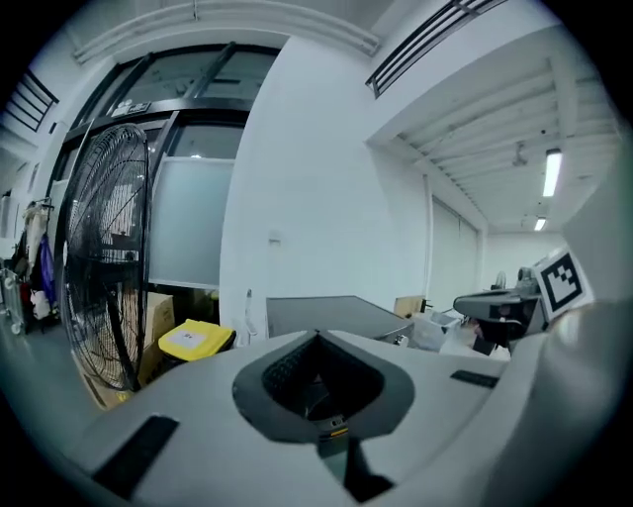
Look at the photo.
What's the depth to the point at [439, 256] (cm)?
The camera is 219.2 cm from the point at [439, 256].
Is the point at [302, 260] less than 200 cm out from the lens? (Y/N)
Y
For this image, determine the depth of the point at [175, 268]. (Unit: cm)
112.1 cm from the camera.
